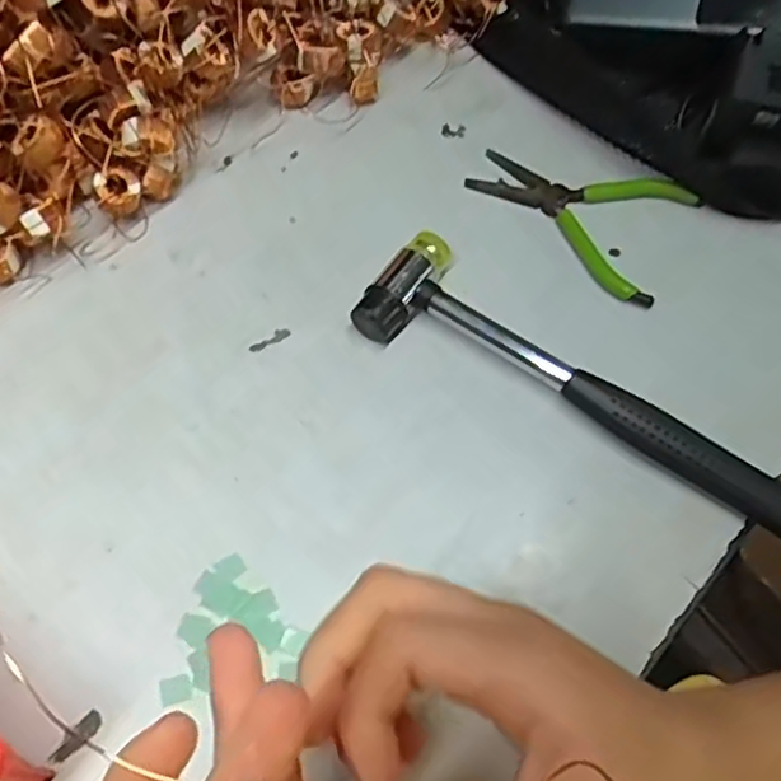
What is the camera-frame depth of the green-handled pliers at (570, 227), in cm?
41.5
